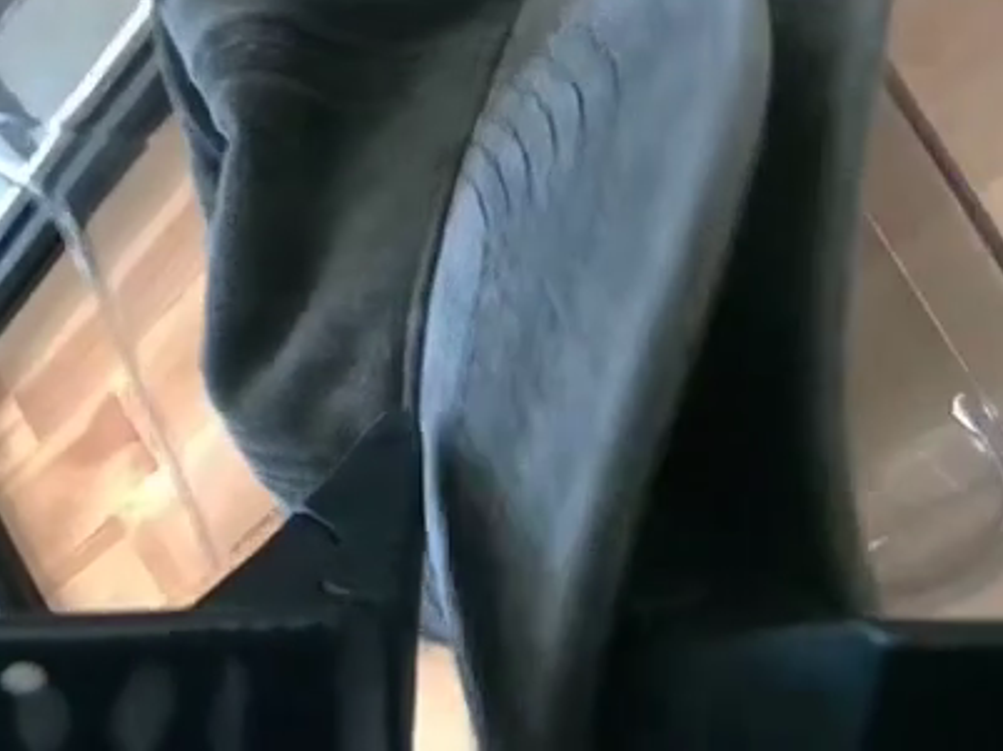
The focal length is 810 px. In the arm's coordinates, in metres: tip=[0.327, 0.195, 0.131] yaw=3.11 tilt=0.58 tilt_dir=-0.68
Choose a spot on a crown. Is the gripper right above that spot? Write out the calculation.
Crown: pixel (315, 303)
Going straight down, the gripper lands at: (470, 449)
Error right in the picture ≈ -0.057 m
Error up in the picture ≈ 0.019 m
Picture right, in the arm's axes = (cos(yaw), sin(yaw)) = (cos(3.11), sin(3.11)) = (-1.000, 0.032)
Picture up, in the arm's axes = (-sin(yaw), cos(yaw)) = (-0.032, -1.000)
Move = error right · picture right + error up · picture up = -0.057 · (-1.000, 0.032) + 0.019 · (-0.032, -1.000) = (0.056, -0.021) m
Target = tip + move = (0.327, 0.195) + (0.056, -0.021) = (0.383, 0.174) m
Distance to move = √(0.056² + (-0.021)²) = 0.060 m
Lined up (within 0.02 m)? 0.060 ≥ 0.02, so no
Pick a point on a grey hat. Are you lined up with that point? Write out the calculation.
Grey hat: pixel (340, 178)
Going straight down, the gripper lands at: (470, 449)
Error right in the picture ≈ -0.055 m
Error up in the picture ≈ 0.047 m
Picture right, in the arm's axes = (cos(yaw), sin(yaw)) = (cos(3.11), sin(3.11)) = (-1.000, 0.032)
Picture up, in the arm's axes = (-sin(yaw), cos(yaw)) = (-0.032, -1.000)
Move = error right · picture right + error up · picture up = -0.055 · (-1.000, 0.032) + 0.047 · (-0.032, -1.000) = (0.053, -0.049) m
Target = tip + move = (0.327, 0.195) + (0.053, -0.049) = (0.380, 0.146) m
Distance to move = √(0.053² + (-0.049)²) = 0.072 m
Lined up (within 0.02 m)? 0.072 ≥ 0.02, so no
